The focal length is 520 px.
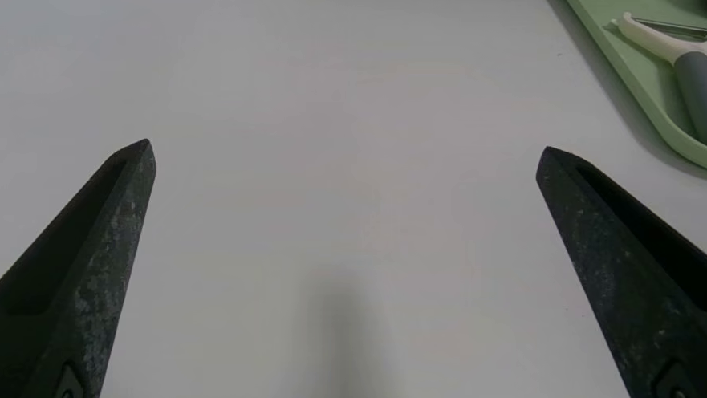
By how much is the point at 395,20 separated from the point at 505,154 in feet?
0.458

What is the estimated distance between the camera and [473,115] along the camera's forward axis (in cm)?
28.5

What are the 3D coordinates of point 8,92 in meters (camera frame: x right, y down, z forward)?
(-0.193, -0.059, 0.268)

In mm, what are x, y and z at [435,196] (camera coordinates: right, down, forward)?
(37, -1, 241)

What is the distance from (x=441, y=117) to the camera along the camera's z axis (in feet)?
0.926

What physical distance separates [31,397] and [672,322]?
3.54 inches

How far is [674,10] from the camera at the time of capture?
1.265 feet

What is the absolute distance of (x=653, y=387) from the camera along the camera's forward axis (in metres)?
0.088

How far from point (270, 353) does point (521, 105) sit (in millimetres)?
196

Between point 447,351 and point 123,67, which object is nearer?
point 447,351

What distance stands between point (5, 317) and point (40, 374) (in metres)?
0.011

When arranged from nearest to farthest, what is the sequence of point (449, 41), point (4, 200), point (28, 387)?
point (28, 387) < point (4, 200) < point (449, 41)

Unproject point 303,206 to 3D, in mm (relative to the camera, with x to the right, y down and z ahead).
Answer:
(-23, 3, 231)

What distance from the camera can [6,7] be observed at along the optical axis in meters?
0.332

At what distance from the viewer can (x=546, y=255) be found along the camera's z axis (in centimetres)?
22.4

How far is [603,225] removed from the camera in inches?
3.93

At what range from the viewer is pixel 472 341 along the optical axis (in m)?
0.194

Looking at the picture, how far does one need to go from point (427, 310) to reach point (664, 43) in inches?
9.74

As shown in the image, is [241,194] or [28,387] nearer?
[28,387]

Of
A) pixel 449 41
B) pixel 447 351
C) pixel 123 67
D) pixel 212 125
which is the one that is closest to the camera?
pixel 447 351

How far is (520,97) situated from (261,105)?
0.146 meters

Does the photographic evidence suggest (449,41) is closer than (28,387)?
No

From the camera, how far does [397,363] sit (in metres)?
0.186
